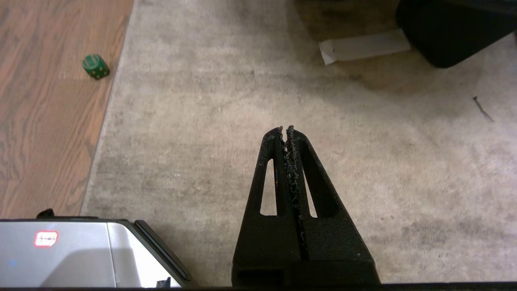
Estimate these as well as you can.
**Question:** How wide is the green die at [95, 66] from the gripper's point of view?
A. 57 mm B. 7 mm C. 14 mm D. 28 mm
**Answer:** A

